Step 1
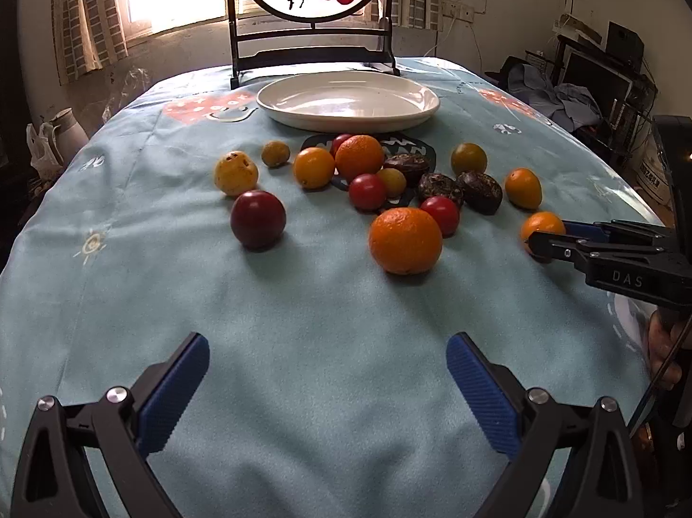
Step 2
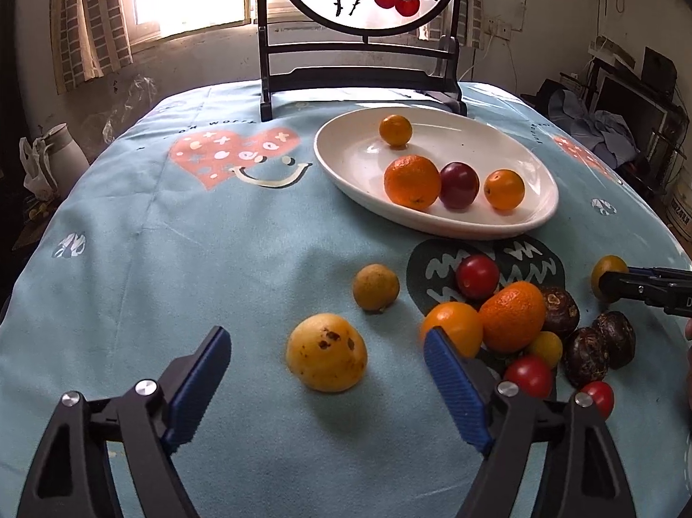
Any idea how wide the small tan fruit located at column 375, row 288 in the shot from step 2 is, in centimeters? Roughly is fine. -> 3 cm
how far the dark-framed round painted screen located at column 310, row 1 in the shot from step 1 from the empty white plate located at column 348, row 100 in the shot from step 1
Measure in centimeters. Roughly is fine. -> 31 cm
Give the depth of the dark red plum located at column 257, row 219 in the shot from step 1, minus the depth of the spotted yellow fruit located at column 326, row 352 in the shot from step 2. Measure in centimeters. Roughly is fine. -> 6 cm
